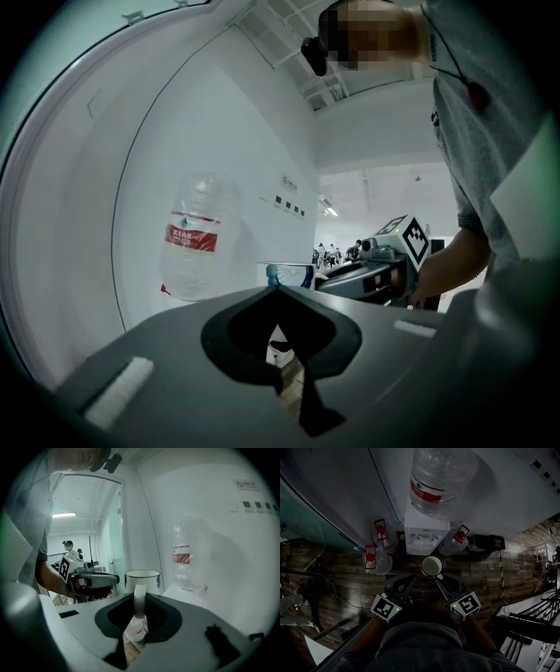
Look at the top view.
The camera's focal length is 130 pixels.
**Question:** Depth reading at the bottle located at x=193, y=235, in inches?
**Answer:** That's 13.7 inches.

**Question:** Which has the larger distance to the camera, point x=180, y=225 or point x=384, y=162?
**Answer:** That's point x=384, y=162.

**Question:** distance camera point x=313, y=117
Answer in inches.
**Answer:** 70.6 inches.

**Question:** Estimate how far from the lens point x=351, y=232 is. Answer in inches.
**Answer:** About 235.4 inches.

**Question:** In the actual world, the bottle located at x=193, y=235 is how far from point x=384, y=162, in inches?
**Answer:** approx 71.3 inches

